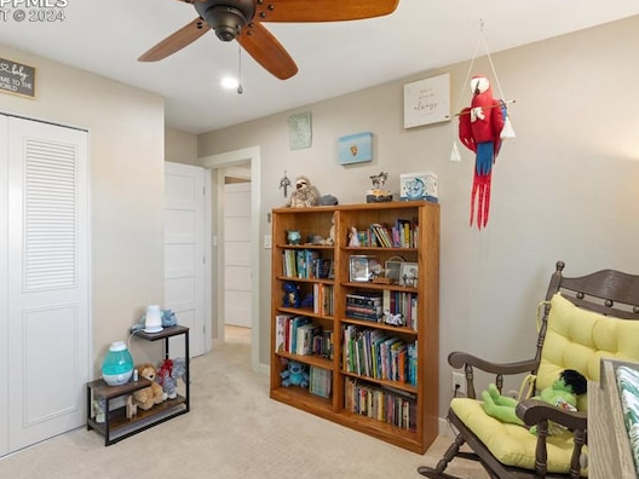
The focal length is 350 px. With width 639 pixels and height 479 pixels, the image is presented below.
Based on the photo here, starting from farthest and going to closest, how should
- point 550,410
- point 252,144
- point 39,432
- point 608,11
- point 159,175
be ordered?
point 252,144, point 159,175, point 39,432, point 608,11, point 550,410

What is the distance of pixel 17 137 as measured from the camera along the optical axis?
6.82 feet

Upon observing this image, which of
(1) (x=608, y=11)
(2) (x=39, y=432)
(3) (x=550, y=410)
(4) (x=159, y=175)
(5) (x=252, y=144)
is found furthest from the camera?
(5) (x=252, y=144)

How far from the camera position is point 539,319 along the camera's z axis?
2.06m

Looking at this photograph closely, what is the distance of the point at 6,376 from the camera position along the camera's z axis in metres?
2.05

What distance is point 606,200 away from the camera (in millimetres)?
1965

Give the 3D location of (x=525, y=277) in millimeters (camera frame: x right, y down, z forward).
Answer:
(1225, 227, 2178)

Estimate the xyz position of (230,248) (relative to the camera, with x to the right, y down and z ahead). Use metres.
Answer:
(-1.33, 0.13, 5.22)

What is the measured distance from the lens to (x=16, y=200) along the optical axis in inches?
81.9

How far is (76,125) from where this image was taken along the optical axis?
2.34m

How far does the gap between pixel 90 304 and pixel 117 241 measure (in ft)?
1.57

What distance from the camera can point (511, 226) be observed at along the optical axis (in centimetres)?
222

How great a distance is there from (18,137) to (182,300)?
206 centimetres

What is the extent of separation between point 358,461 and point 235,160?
2806 millimetres

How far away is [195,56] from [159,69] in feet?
1.18

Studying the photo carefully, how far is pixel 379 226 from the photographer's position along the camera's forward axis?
8.18 ft

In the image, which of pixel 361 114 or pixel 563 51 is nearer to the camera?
pixel 563 51

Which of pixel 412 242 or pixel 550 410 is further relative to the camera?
pixel 412 242

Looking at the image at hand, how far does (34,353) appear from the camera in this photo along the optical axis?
2.16 meters

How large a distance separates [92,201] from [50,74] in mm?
842

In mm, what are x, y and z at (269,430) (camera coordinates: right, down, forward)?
(-348, 1299, 2414)

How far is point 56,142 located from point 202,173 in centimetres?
170

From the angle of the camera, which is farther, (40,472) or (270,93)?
(270,93)
